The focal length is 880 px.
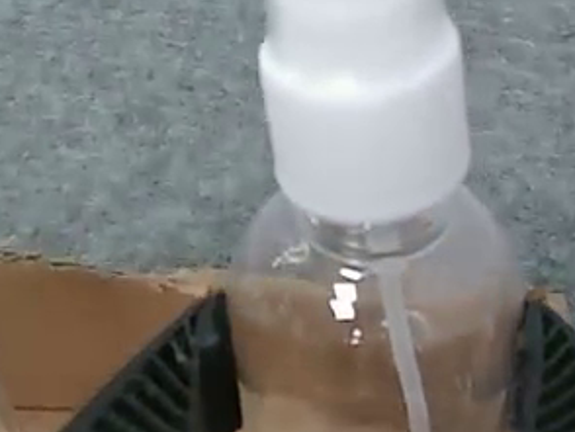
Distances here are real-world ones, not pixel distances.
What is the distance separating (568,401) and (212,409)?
1.81 inches

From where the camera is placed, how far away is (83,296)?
216mm

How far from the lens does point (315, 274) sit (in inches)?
4.74

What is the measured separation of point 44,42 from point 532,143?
0.17m

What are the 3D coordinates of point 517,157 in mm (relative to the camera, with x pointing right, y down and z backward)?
(77, -19, -288)

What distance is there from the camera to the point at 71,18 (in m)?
0.33

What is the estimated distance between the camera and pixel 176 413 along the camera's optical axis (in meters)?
0.11

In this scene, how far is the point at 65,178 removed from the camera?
0.934 ft

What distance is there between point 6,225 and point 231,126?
0.246 ft

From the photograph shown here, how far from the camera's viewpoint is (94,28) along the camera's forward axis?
1.069 ft

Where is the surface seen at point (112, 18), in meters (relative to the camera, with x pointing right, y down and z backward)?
(-0.063, -0.072, -0.327)

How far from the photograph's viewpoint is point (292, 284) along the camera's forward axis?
0.403 feet

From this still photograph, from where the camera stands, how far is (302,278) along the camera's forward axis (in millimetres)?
122

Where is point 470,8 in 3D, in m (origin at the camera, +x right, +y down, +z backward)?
(0.068, -0.078, -0.322)

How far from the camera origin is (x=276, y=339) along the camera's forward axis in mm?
127
